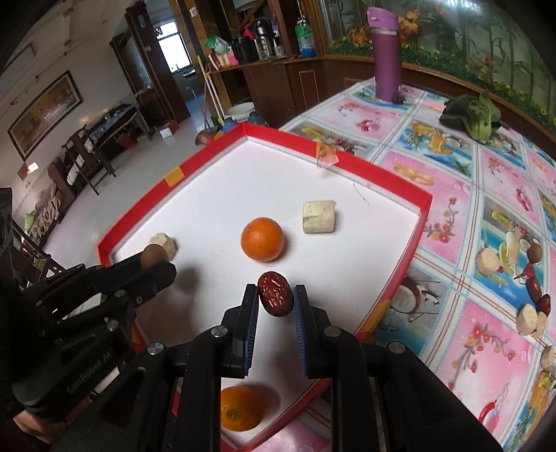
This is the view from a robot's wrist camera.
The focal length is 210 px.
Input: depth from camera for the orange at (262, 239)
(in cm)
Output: About 15 cm
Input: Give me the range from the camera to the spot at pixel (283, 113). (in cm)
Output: About 135 cm
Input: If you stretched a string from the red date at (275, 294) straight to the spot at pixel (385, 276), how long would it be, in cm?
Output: About 9 cm
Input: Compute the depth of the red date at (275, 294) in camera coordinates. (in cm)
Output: About 11 cm
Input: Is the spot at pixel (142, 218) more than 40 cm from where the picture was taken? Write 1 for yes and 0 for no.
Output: 0
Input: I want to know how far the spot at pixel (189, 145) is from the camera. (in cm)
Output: About 211 cm
